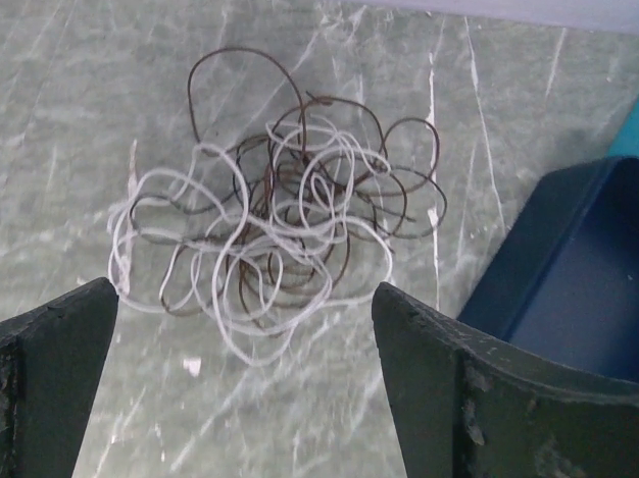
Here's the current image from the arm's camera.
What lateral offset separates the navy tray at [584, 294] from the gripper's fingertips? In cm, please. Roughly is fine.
26 to the right
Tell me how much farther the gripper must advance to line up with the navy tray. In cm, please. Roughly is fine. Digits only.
10
